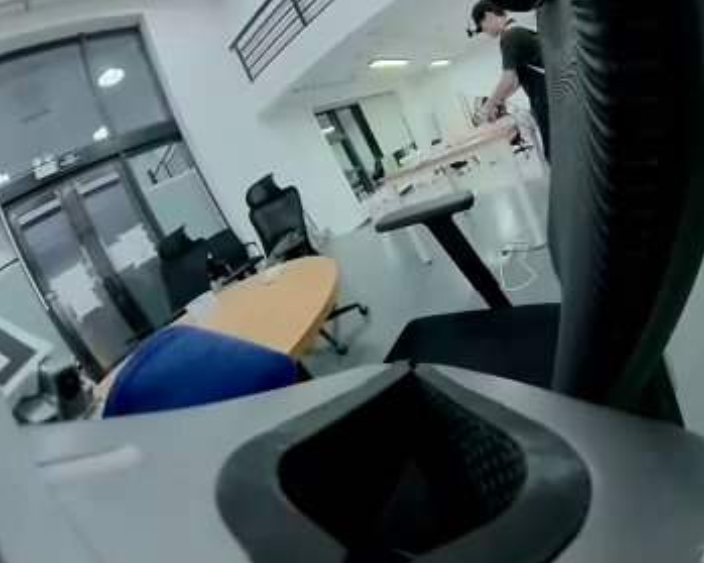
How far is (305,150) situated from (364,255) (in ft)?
8.88

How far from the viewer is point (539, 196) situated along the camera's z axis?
2.19 m

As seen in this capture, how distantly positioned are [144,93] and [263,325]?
15.596 feet

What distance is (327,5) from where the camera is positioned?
271.6cm

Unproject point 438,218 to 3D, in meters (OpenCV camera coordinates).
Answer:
(0.181, -0.129, 0.614)

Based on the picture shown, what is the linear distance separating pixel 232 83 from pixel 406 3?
3.02 meters

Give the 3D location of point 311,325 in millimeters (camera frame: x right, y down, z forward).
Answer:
(-78, 85, 605)

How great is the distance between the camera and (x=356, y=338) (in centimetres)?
199.9

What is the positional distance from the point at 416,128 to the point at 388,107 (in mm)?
807

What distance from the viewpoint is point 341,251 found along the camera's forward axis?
4.13 metres

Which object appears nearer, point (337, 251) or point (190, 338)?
point (190, 338)

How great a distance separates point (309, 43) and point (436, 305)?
358.1cm

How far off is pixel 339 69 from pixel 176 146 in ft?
8.85

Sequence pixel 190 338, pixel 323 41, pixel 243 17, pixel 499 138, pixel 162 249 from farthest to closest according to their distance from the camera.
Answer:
pixel 243 17 > pixel 323 41 > pixel 162 249 > pixel 499 138 > pixel 190 338

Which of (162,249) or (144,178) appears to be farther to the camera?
(144,178)

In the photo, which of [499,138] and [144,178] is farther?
[144,178]

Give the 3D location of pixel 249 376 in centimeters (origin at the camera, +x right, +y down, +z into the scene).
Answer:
(-5.6, 5.2, 16.9)

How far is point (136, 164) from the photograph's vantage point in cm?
362.2

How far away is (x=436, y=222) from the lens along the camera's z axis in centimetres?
62.5

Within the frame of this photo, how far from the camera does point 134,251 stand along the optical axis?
11.987 ft

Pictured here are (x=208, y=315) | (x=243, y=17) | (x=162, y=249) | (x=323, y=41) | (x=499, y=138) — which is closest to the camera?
(x=208, y=315)

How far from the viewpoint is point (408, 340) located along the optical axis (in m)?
0.76

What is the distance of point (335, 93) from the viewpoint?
5343 mm
